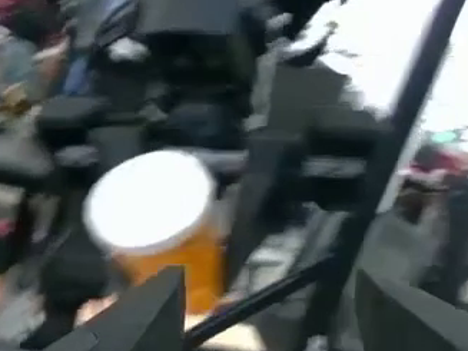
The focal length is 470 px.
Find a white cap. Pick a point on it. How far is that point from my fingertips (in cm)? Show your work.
Where the fingertips would meet: at (273, 286), depth: about 11.0 cm
White cap: at (150, 195), depth: about 17.2 cm
Ahead = object depth - fingertip depth = 17.2 - 11.0 = 6.2 cm
Right of the fingertips: about -3.9 cm
Down from the fingertips: about -2.2 cm
Total distance = sqrt(ahead^2 + right^2 + down^2) = sqrt(6.2^2 + (-3.9)^2 + (-2.2)^2) = 7.6 cm
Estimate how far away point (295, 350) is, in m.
0.715
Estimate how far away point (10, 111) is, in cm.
113.6
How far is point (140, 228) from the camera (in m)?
0.162
